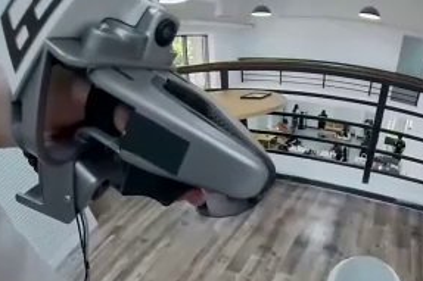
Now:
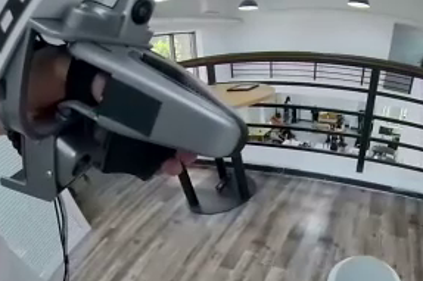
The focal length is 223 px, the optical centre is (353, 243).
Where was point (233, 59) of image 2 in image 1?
[245, 66]
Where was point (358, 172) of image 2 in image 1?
[364, 183]
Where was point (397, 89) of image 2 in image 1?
[403, 100]
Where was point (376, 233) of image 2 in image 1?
[379, 243]
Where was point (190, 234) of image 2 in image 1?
[198, 236]
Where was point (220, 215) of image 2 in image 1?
[227, 219]
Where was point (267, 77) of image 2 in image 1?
[277, 84]
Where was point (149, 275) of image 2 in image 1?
[155, 275]
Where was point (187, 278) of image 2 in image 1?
[193, 279]
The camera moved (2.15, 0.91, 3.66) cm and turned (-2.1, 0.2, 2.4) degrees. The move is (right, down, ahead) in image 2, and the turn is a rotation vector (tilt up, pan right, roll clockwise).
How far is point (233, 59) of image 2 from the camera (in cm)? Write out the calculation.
In image 1: (245, 66)
Lens distortion: too large to triangulate
Estimated depth ≈ 130.3 cm
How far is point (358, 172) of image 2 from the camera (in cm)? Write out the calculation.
In image 1: (364, 183)
Lens distortion: small
With the camera's turn undone = (364, 183) rotated by (2.1, -0.2, -2.4) degrees = (361, 174)
Parallax in x = 361 - 358 = 3 px, too small to triangulate
Estimated depth ≈ 188.9 cm
